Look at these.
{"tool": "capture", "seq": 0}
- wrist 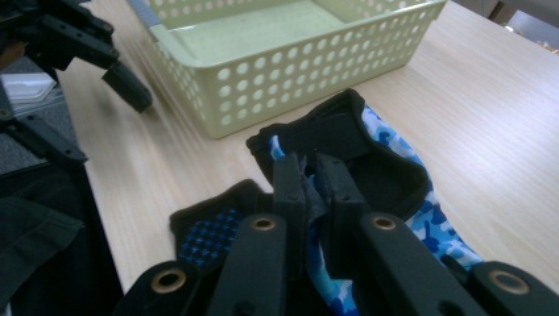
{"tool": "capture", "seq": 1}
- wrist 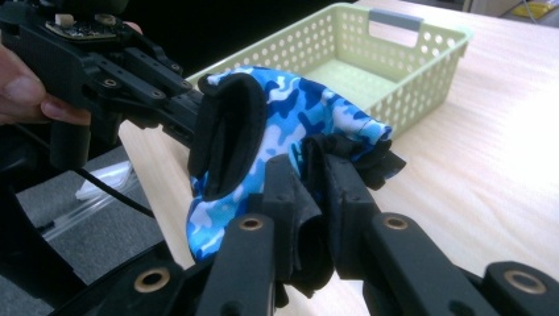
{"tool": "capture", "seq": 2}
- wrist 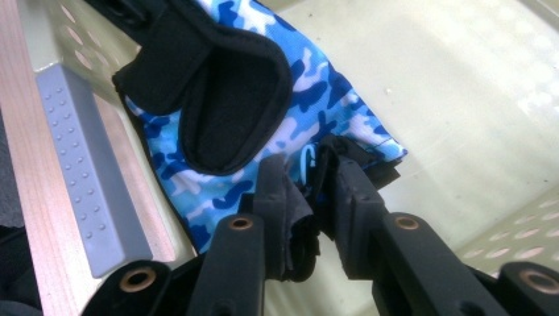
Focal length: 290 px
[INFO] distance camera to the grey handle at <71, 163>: 3.5in
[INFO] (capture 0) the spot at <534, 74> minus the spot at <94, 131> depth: 4.6in
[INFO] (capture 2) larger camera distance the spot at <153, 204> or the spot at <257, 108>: the spot at <153, 204>
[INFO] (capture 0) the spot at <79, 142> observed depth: 9.5in
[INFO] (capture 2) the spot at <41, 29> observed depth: 4.2in
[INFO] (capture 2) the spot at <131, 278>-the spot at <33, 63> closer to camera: the spot at <131, 278>
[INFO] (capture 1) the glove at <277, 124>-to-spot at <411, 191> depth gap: 5.8in
